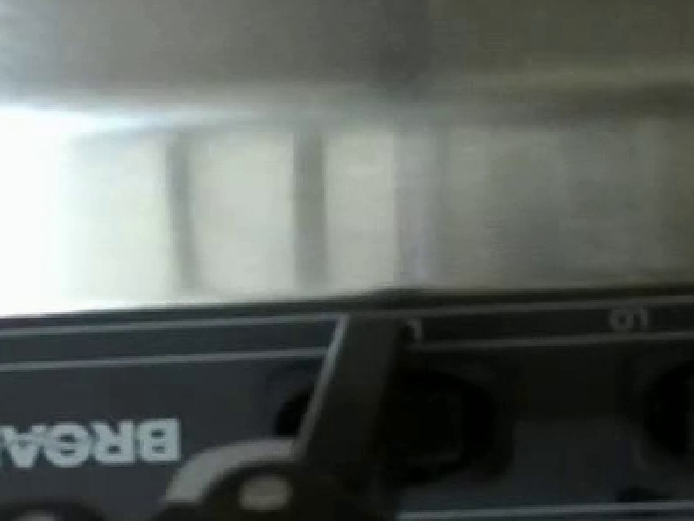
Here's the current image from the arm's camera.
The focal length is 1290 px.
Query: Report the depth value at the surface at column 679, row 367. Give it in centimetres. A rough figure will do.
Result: Its depth is about 16 centimetres.
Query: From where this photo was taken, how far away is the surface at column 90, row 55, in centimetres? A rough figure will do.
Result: Maybe 16 centimetres.
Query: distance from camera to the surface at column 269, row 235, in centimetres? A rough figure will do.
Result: I'd estimate 17 centimetres.
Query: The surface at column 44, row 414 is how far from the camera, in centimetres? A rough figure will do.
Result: 17 centimetres from the camera.
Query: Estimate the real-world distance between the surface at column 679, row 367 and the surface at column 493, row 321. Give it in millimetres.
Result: That's roughly 24 millimetres.
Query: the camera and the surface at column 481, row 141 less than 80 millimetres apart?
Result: no
